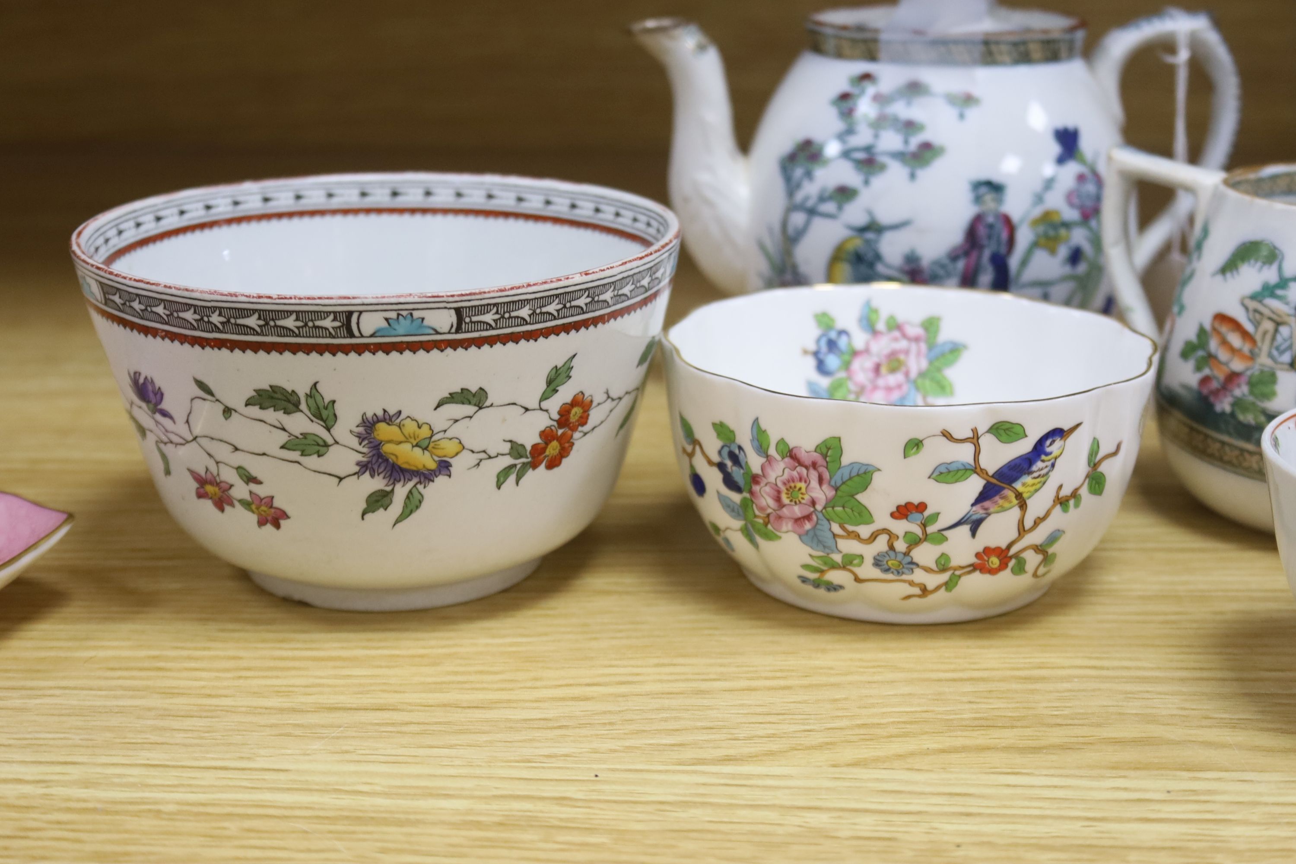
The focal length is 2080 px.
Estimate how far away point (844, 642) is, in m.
0.495
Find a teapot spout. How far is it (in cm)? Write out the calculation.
Position in the image: (703, 150)
Edge pixels: (677, 18), (731, 293)
Apparent size = √((731 − 677)² + (293 − 18)²) = 280 px
Real size ≈ 8.6 cm
Depth = focal length × real size / apparent size = 2080 × 8.6 / 280 = 63.9 cm
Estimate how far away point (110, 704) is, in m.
0.469
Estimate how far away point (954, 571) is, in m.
0.486
